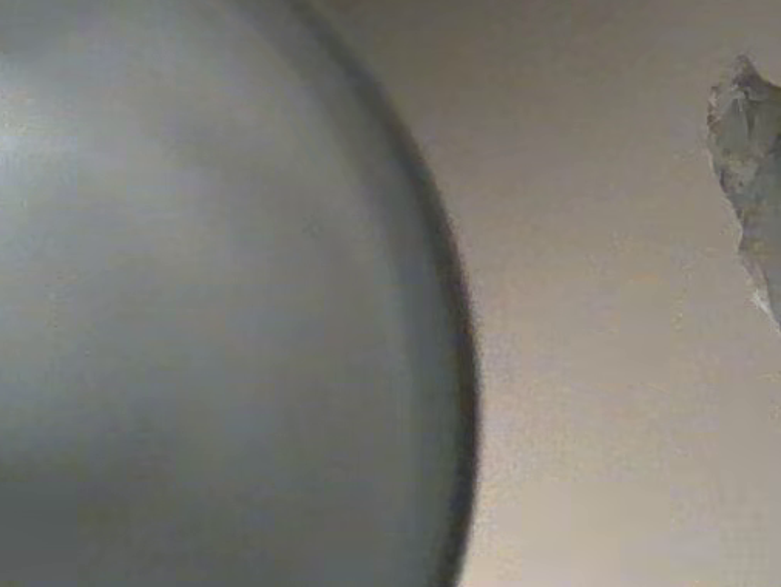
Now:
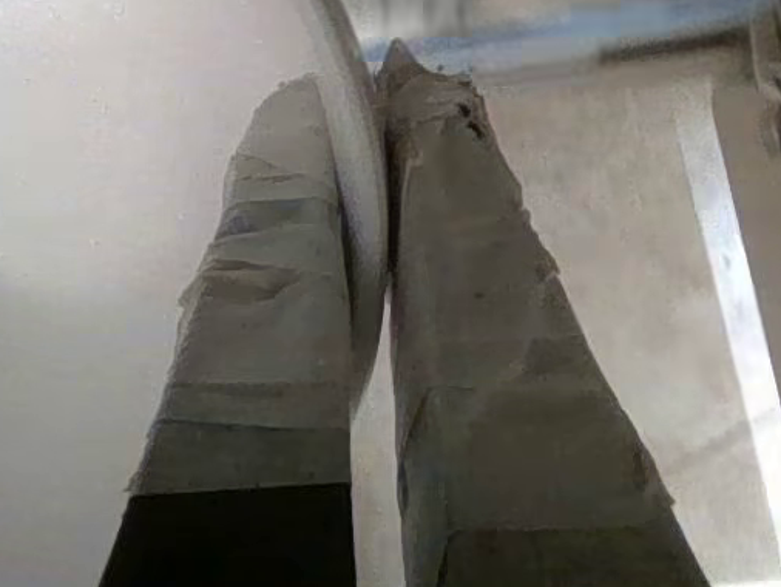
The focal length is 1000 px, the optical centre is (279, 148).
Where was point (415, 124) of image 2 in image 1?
on the gripper
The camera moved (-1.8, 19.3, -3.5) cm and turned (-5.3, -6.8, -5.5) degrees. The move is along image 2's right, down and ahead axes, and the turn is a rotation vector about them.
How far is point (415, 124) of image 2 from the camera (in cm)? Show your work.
Match in image 1: it moves with the camera, so can't triangulate
Estimated depth ≈ 11.0 cm
